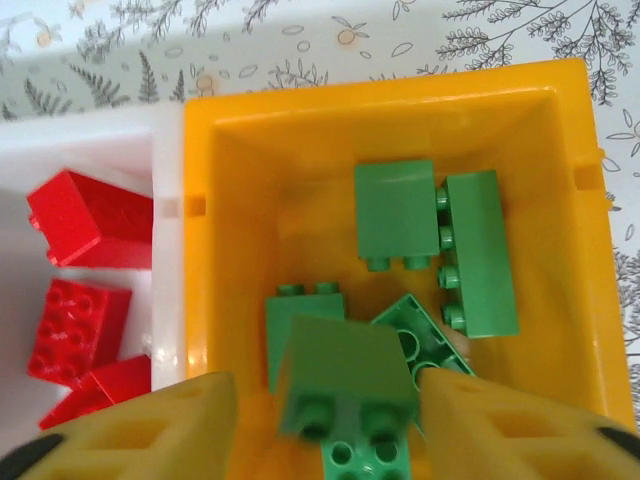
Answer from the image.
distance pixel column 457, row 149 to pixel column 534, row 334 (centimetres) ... 7
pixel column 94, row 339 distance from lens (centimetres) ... 18
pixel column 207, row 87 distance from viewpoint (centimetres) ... 21
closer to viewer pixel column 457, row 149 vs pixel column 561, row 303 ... pixel column 561, row 303
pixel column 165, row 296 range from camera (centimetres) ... 12
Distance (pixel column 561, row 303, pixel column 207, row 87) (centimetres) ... 19
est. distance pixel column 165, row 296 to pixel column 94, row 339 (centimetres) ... 9
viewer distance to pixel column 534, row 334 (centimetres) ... 13
